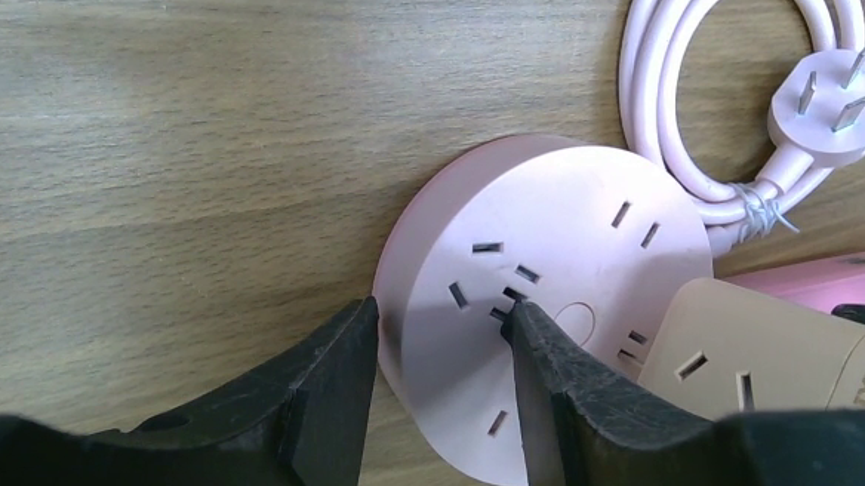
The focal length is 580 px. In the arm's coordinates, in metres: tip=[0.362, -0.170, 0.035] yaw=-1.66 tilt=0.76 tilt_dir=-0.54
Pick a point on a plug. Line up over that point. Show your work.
Plug: pixel (836, 105)
Spot straight below the gripper: (443, 311)
Offset right in the picture: about 0.138 m
Offset up in the picture: about 0.052 m
Picture right, in the arm's axes = (cos(yaw), sin(yaw)) = (cos(-1.66), sin(-1.66)) = (-0.089, -0.996)
Picture up, in the arm's axes = (-sin(yaw), cos(yaw)) = (0.996, -0.089)
Move = offset right * picture right + offset up * picture up = 0.138 * (-0.089, -0.996) + 0.052 * (0.996, -0.089) = (0.040, -0.142) m
Target = tip + move = (0.362, -0.170) + (0.040, -0.142) = (0.402, -0.312) m
Distance to move = sqrt(0.040^2 + (-0.142)^2) = 0.148 m
Lined up before moving (within 0.02 m)? 0.148 >= 0.02, so no
